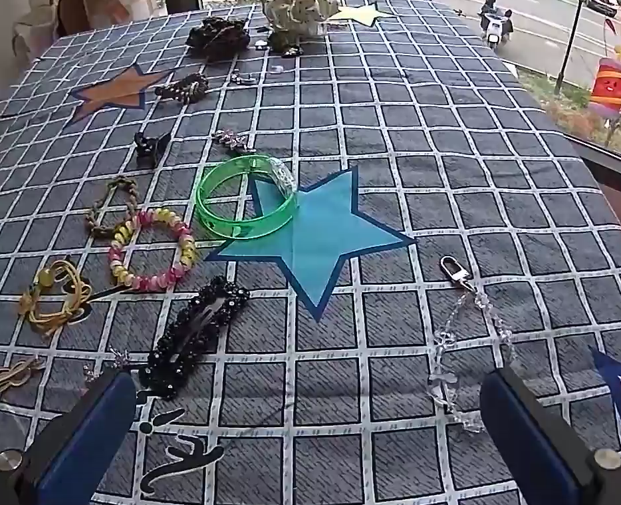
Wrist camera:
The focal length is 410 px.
### Pixel (x=264, y=452) or pixel (x=292, y=125): which one is nearer the camera?
pixel (x=264, y=452)

### What's the as-the-crow-flies distance from pixel (x=234, y=321) to pixel (x=138, y=105), in cm? Leave out the unit.
30.7

### Checking: how far is pixel (x=87, y=49) from my camera right now, in cm? Leave out the unit.
57.3

### So how far away from us is pixel (x=453, y=212) in this picture, in cm? Leave out the unit.
28.6

### Need depth of pixel (x=138, y=105) from the camera. In cm, please. Leave out the unit.
41.0

### Would you say pixel (x=234, y=321) lies more than 10 centimeters from where the camera is?
Yes.

